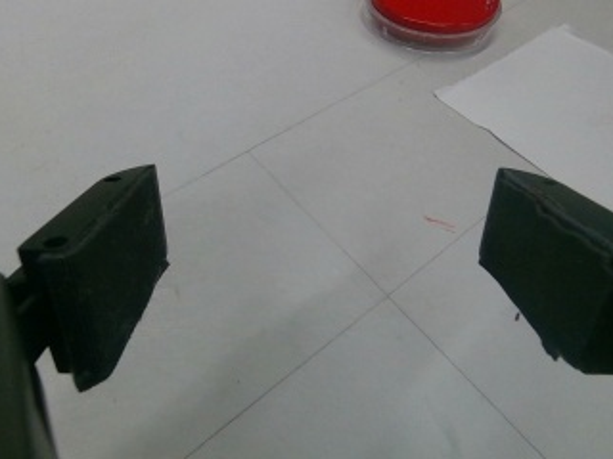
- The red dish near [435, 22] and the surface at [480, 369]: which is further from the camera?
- the red dish near [435, 22]
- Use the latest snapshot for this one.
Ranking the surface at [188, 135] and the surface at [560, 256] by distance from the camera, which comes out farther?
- the surface at [188, 135]
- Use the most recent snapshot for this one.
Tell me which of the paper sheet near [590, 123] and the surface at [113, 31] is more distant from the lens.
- the surface at [113, 31]
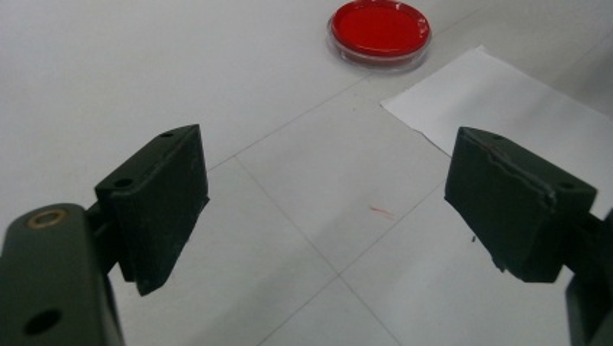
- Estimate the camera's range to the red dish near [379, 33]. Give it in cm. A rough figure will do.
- around 24 centimetres
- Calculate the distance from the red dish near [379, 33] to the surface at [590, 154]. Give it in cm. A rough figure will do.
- around 16 centimetres
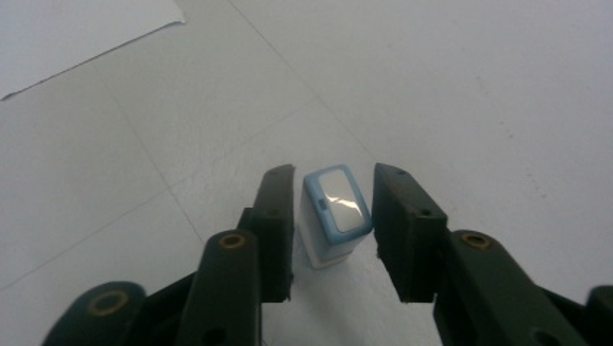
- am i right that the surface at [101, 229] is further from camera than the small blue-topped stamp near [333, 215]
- yes
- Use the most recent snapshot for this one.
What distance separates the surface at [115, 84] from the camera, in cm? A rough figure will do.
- around 18 centimetres
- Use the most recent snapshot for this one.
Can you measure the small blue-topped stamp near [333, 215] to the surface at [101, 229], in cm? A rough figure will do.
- around 12 centimetres
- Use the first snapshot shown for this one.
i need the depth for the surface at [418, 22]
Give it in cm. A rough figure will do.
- around 23 centimetres
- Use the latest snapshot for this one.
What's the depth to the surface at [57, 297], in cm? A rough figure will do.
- around 13 centimetres
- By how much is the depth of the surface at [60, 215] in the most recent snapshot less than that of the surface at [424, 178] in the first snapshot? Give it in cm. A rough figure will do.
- 4 centimetres
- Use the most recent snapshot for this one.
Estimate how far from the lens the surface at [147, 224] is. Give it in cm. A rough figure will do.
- around 15 centimetres
